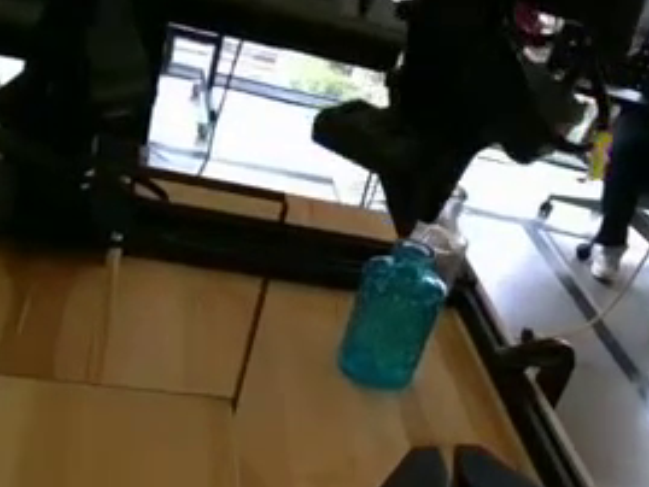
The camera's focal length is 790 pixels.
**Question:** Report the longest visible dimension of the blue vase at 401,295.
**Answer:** Roughly 11.2 cm

